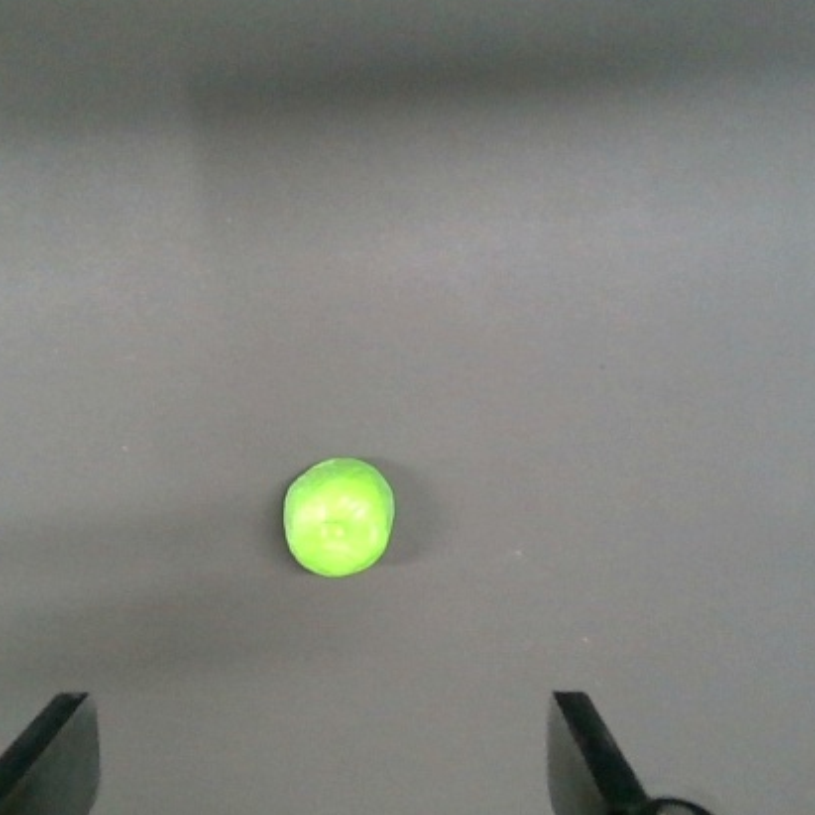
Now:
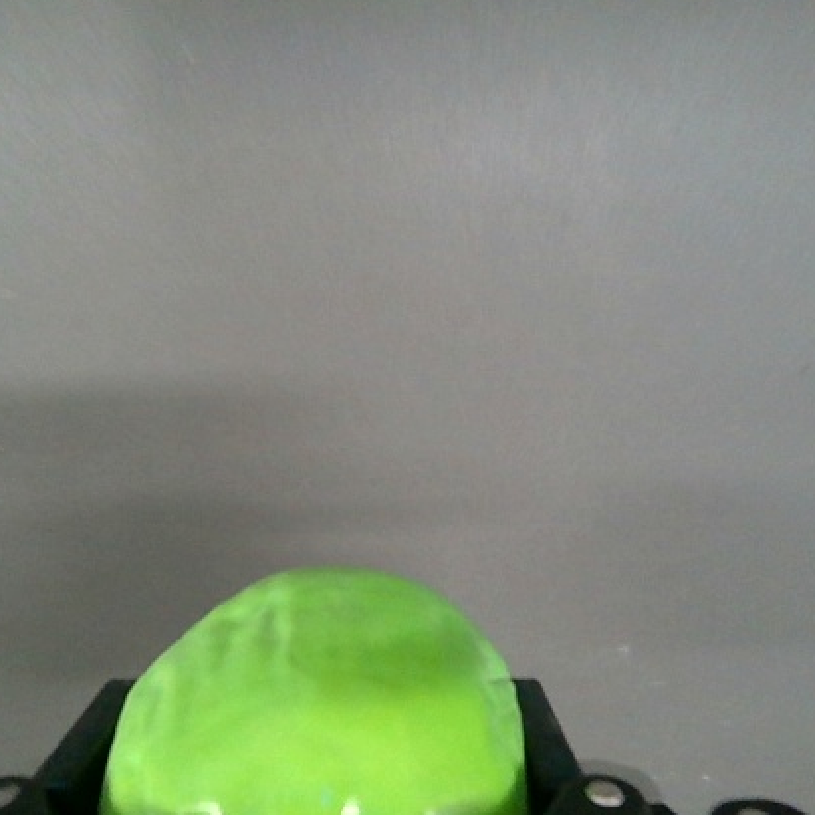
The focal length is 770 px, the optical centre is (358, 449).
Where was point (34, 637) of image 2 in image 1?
[148, 567]
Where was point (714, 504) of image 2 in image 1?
[553, 456]
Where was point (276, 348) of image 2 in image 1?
[283, 381]
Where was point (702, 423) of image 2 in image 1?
[538, 407]
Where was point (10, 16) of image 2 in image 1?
[130, 214]
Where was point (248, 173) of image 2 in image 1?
[261, 285]
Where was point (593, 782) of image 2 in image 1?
on the gripper
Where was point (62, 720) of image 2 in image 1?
[166, 621]
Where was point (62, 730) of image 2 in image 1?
[166, 628]
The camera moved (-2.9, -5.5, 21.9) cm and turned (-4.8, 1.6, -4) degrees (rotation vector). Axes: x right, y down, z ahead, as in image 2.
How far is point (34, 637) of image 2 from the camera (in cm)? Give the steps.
In image 1: (148, 567)
Lens distortion: small
Without the rotation = (148, 567) rotated by (4.8, -1.6, 4) degrees = (121, 487)
Disparity in y = 487 - 637 = -150 px
Pixels from centre = 487 - 449 = 38 px
Depth = (focal length * move down - pixels from centre * move ahead) / disparity = (770 * (-5.5) - 38 * 21.9) / (-150) = (-4235 - 832.2) / (-150) = -5067.2 / (-150) = 33.8 cm
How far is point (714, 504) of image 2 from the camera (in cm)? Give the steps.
In image 1: (553, 456)
Lens distortion: small
Without the rotation = (553, 456) rotated by (4.8, -1.6, 4) degrees = (532, 404)
Disparity in x = 532 - 714 = -182 px
Pixels from centre = 532 - 358 = 174 px
Depth = (focal length * move right - pixels from centre * move ahead) / disparity = (770 * (-2.9) - 174 * 21.9) / (-182) = (-2233 - 3810.6) / (-182) = -6043.6 / (-182) = 33.2 cm
